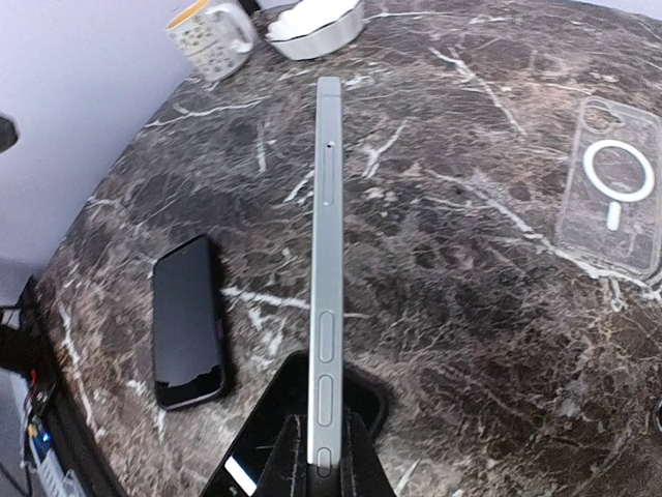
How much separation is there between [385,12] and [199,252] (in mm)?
400

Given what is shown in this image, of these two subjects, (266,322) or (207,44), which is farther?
(207,44)

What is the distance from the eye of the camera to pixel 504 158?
0.776 feet

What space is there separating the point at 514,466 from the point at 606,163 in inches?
8.27

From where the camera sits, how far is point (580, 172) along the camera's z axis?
0.202 metres

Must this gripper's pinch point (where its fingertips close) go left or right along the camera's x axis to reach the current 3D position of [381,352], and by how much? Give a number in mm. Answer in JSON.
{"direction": "right", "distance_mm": 36}

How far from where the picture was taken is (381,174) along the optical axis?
27.7 cm

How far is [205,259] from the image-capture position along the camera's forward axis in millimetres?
297

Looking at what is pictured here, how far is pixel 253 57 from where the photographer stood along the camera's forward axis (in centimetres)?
49.4

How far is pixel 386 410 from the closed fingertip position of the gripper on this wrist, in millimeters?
107

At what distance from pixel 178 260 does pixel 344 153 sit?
0.591ft

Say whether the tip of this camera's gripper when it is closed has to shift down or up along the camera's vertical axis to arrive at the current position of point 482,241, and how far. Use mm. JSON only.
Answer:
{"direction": "up", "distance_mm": 57}

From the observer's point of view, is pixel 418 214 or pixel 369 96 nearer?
pixel 418 214

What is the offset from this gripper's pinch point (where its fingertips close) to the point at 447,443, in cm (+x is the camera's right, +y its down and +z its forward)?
(6.9, 5.5, 7.4)

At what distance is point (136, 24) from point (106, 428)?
653mm

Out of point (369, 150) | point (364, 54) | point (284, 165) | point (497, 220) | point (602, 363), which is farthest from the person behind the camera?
point (364, 54)

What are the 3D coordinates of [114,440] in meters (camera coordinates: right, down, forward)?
(-0.192, 0.177, 0.258)

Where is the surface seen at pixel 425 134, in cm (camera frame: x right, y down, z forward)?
(8.8, -9.7, 27.8)

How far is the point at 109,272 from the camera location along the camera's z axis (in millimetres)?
379

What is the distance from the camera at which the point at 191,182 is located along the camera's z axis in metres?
0.385

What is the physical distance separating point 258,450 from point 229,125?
0.362 metres

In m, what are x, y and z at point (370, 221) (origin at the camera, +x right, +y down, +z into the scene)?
(0.037, -0.021, 0.260)

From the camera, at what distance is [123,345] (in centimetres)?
30.9

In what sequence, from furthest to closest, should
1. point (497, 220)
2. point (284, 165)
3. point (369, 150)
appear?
point (284, 165)
point (369, 150)
point (497, 220)

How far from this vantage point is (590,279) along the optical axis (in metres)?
0.173

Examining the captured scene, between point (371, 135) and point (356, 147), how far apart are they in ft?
0.061

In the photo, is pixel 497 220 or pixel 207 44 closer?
pixel 497 220
